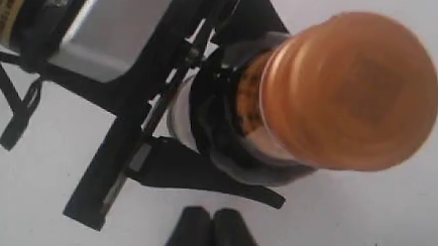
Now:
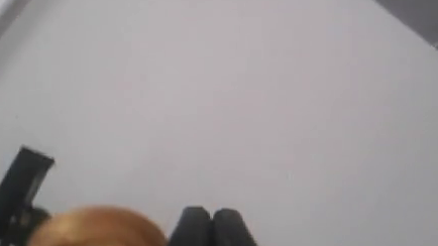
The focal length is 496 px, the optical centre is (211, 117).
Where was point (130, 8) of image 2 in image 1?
out of view
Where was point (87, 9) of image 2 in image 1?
out of view
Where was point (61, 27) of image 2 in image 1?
out of view
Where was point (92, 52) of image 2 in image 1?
out of view
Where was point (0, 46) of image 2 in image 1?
out of view
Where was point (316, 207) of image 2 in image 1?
out of view
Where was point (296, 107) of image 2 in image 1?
out of view
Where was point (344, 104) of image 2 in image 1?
out of view
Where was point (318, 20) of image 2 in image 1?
out of view
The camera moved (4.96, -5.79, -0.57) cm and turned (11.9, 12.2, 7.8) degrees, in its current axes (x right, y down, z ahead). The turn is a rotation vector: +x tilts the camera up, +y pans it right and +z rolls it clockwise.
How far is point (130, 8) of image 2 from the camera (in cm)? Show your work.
In image 1: out of view, so can't triangulate
Depth by eye ~ 43.6 cm
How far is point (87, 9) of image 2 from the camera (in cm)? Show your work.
In image 1: out of view, so can't triangulate
Depth by eye ~ 42.4 cm
